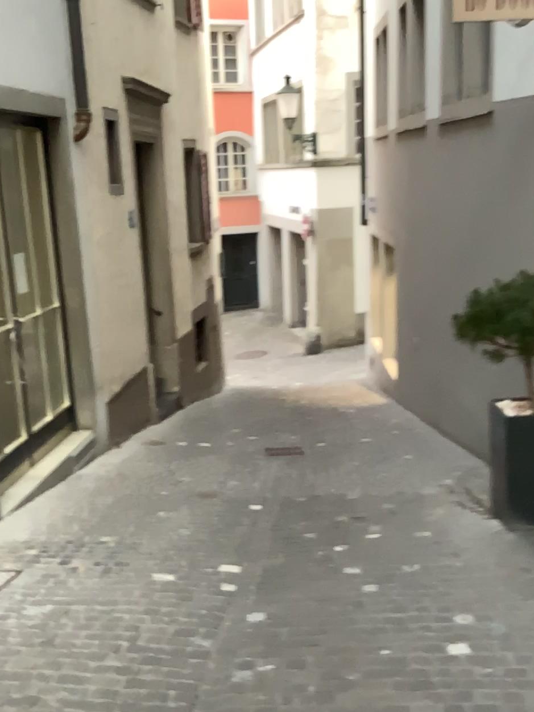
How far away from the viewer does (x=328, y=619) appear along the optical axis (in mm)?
4012

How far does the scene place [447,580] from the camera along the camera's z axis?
445 centimetres

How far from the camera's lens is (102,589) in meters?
4.45

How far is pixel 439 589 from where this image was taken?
4.33m

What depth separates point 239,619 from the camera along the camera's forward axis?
405cm

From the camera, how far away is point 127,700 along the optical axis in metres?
3.26
